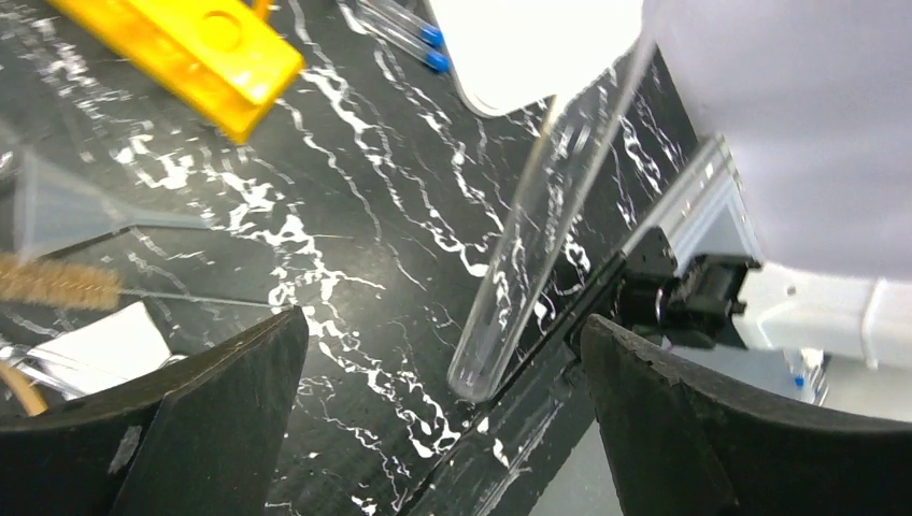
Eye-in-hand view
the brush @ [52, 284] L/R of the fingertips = left
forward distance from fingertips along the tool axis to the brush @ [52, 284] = 75 mm
